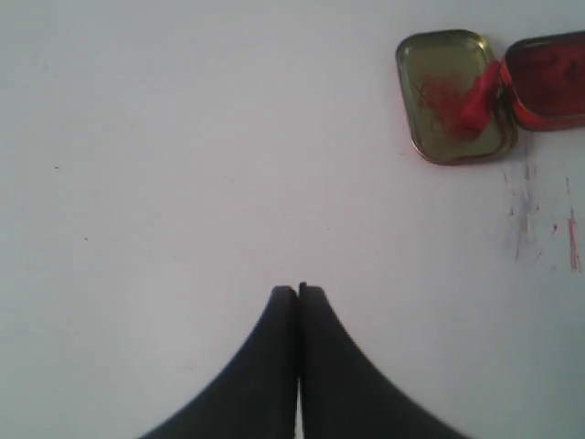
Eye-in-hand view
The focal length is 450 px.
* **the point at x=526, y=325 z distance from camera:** 319 mm
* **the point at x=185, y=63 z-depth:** 435 mm
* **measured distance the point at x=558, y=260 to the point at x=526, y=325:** 56 mm
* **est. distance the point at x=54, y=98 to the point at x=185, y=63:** 127 mm
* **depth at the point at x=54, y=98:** 429 mm
